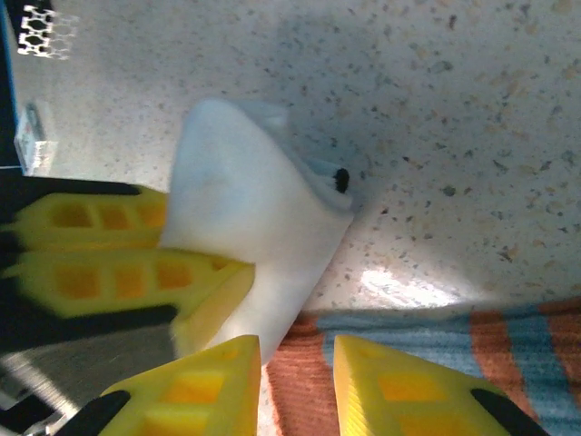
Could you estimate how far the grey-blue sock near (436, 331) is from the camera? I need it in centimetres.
From where the picture was taken, the grey-blue sock near (436, 331) is about 10.7 centimetres away.
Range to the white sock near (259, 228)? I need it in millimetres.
The white sock near (259, 228) has a depth from the camera of 98 millimetres.
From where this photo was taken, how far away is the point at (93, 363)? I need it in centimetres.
The camera sees the point at (93, 363) at a depth of 8.5 centimetres.
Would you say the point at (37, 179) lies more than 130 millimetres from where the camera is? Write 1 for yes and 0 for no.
0
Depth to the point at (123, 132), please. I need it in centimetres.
The camera sees the point at (123, 132) at a depth of 25.7 centimetres.
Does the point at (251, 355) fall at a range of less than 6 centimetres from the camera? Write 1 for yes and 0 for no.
0
